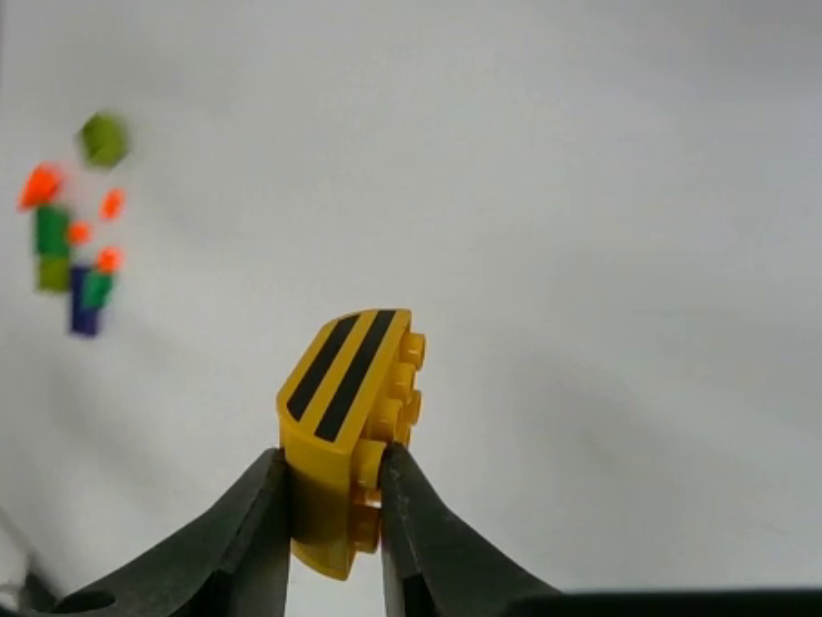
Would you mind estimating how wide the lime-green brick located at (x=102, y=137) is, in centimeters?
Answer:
Around 3.9 cm.
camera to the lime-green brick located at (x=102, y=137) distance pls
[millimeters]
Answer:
Around 561 mm.
